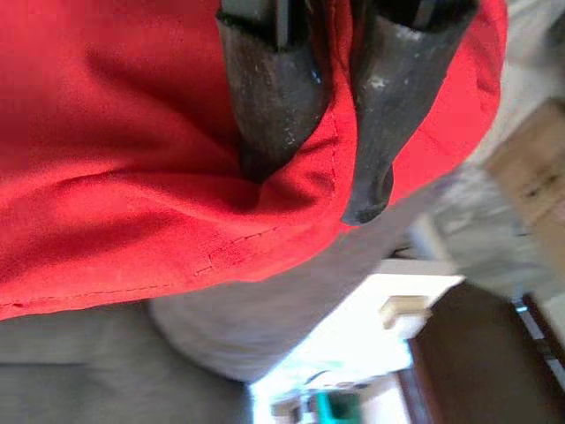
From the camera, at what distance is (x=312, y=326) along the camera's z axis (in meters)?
0.53

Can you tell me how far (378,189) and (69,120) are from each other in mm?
75

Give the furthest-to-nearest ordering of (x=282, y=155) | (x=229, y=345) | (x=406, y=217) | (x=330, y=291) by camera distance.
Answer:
(x=229, y=345) → (x=330, y=291) → (x=406, y=217) → (x=282, y=155)

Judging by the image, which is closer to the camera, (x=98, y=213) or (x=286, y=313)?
(x=98, y=213)

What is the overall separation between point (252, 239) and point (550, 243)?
3.354 ft

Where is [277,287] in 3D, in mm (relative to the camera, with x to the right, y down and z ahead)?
(-8, 84, 406)

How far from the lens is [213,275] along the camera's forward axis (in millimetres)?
76

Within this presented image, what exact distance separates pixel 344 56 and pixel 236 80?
0.060ft

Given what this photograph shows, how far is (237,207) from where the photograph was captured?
68 millimetres

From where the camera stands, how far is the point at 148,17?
0.282ft

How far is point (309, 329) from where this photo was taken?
0.54m

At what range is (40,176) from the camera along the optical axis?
0.08m

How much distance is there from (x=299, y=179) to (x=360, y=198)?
15mm

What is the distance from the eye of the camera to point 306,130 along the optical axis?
60 millimetres

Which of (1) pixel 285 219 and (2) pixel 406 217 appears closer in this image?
(1) pixel 285 219

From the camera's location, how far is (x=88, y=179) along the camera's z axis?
0.08m

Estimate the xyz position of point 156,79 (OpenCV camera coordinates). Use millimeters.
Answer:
(-32, -33, 85)

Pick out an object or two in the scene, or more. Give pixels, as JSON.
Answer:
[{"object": "red cloth", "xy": [132, 150]}]
